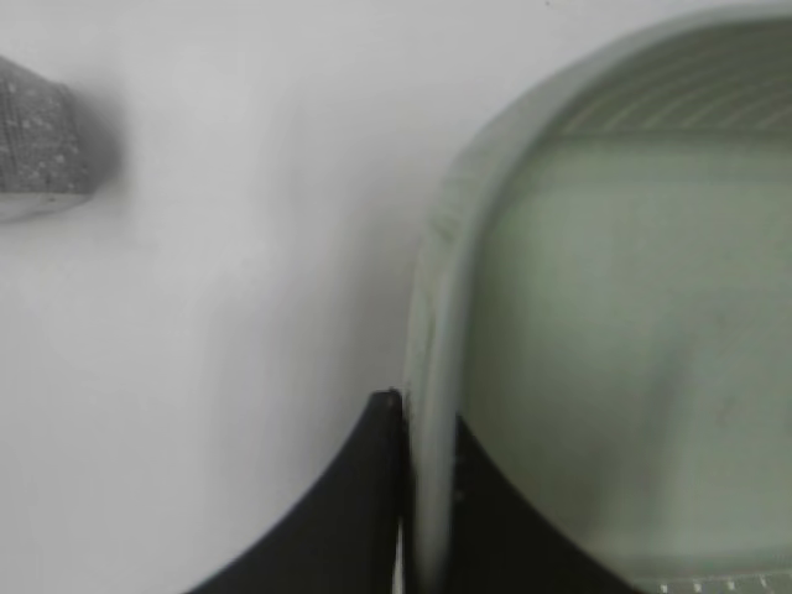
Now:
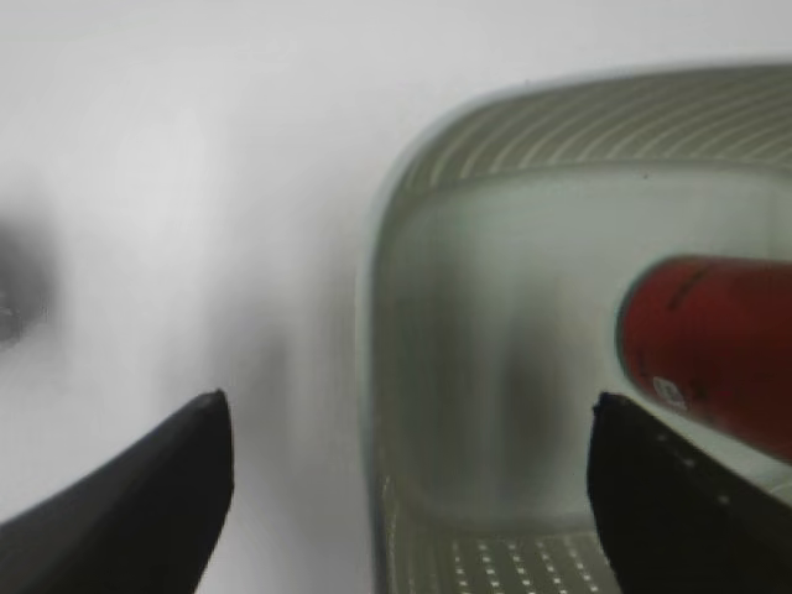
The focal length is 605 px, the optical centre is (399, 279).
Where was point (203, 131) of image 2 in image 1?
[256, 21]
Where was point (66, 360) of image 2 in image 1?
[130, 219]
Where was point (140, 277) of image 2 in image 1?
[196, 151]
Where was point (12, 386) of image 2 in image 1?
[84, 238]
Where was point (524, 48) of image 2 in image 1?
out of view
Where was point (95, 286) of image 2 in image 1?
[157, 155]
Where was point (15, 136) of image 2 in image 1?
[93, 15]
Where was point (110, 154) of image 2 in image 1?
[175, 37]
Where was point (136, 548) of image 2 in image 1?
on the gripper
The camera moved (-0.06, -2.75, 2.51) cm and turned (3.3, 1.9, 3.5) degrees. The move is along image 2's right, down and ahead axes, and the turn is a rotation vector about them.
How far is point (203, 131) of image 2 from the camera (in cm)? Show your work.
In image 1: (256, 21)
Lens distortion: small
Corrected for the turn = (256, 21) rotated by (-3.3, -1.9, -3.5) degrees = (224, 69)
Parallax in y = 69 - 131 = -62 px
Pixels from centre = 69 - 279 = -210 px
Depth = (focal length * move down - pixels from centre * move ahead) / parallax = (605 * (-2.75) - (-210) * 2.51) / (-62) = (-1663.75 - (-527.1)) / (-62) = -1136.65 / (-62) = 18.3 cm
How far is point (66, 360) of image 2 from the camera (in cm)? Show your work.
In image 1: (130, 219)
Lens distortion: small
Corrected for the turn = (130, 219) rotated by (-3.3, -1.9, -3.5) degrees = (104, 271)
Parallax in y = 271 - 360 = -89 px
Pixels from centre = 271 - 279 = -8 px
Depth = (focal length * move down - pixels from centre * move ahead) / parallax = (605 * (-2.75) - (-8) * 2.51) / (-89) = (-1663.75 - (-20.08)) / (-89) = -1643.67 / (-89) = 18.5 cm
